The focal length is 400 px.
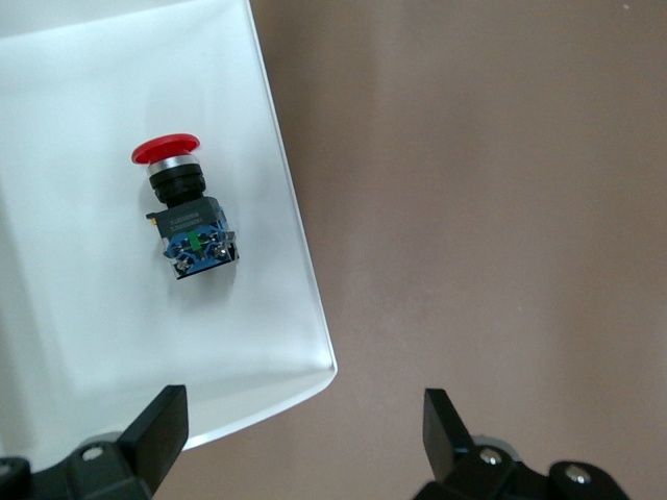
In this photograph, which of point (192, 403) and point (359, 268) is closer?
point (192, 403)

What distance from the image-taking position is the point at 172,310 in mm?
256

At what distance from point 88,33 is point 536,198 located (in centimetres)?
40.1

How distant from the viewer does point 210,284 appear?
0.26 meters

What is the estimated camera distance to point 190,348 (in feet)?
0.84

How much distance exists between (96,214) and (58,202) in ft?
0.08

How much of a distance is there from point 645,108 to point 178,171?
1.499 ft

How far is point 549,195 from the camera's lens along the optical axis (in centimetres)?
40.8

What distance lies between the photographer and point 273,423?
0.40 metres

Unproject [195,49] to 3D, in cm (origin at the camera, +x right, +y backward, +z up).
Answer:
(-9.0, -25.7, 13.0)

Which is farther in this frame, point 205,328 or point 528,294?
point 528,294

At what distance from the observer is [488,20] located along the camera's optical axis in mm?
407

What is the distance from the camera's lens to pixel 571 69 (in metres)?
0.41

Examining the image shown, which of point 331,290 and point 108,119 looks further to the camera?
point 331,290

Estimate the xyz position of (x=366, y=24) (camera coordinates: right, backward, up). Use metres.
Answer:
(0.030, -0.404, 0.230)

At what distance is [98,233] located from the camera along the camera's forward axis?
0.832 feet

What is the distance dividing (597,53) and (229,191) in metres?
0.40

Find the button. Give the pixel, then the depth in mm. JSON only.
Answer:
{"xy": [183, 215], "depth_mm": 229}
